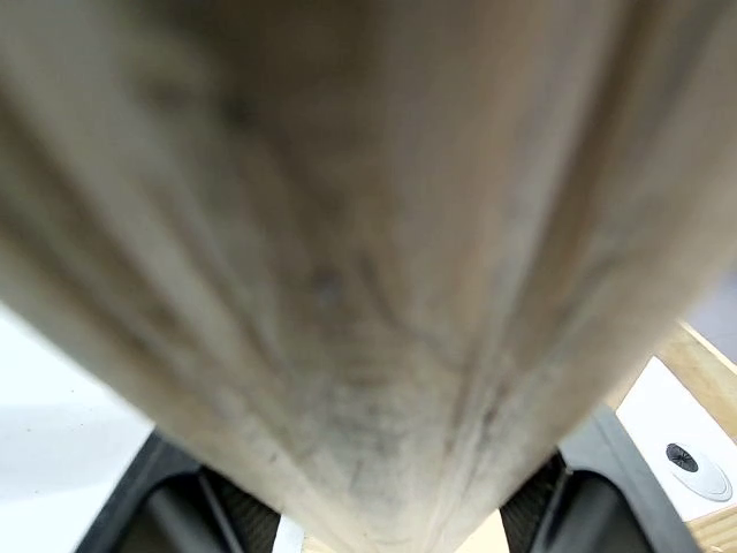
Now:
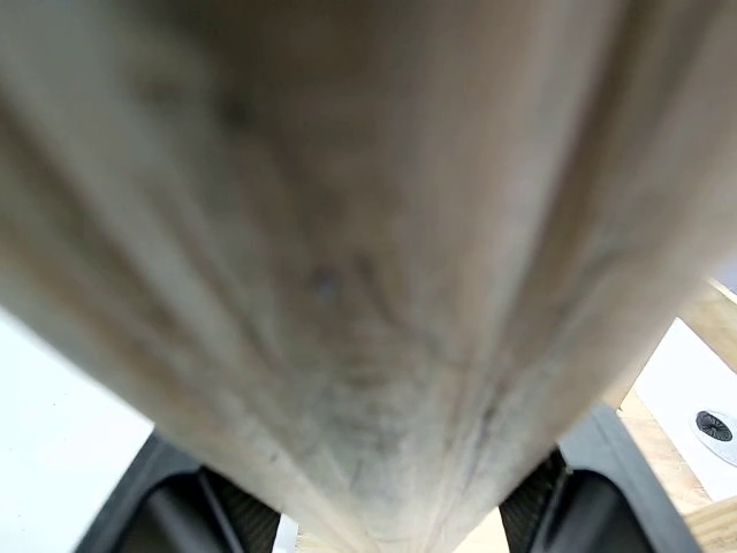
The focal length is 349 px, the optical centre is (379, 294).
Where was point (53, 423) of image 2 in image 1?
[75, 410]
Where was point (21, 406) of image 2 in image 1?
[43, 391]
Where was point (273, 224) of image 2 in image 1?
moved
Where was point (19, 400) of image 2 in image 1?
[41, 385]
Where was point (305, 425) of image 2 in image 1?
moved
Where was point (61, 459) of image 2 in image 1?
[82, 444]
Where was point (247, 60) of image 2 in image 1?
on the gripper
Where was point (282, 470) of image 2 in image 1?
moved
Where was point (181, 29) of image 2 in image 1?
on the gripper
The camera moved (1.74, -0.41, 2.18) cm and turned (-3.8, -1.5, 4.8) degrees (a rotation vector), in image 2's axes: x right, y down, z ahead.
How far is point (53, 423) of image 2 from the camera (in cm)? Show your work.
In image 1: (75, 410)
Lens distortion: small
Corrected for the turn = (75, 410) rotated by (3.8, 1.5, -4.8) degrees = (106, 406)
Shift in x = 106 - 53 = 53 px
Pixels from centre = 106 - 379 = -273 px
Depth = (focal length * move right - pixels from centre * move ahead) / shift = (349 * 1.74 - (-273) * 2.18) / 53 = (607.26 - (-595.14)) / 53 = 1202.4 / 53 = 22.7 cm
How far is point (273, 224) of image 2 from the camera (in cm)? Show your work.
In image 1: it moved, so can't triangulate
Depth by eye ~ 4.8 cm
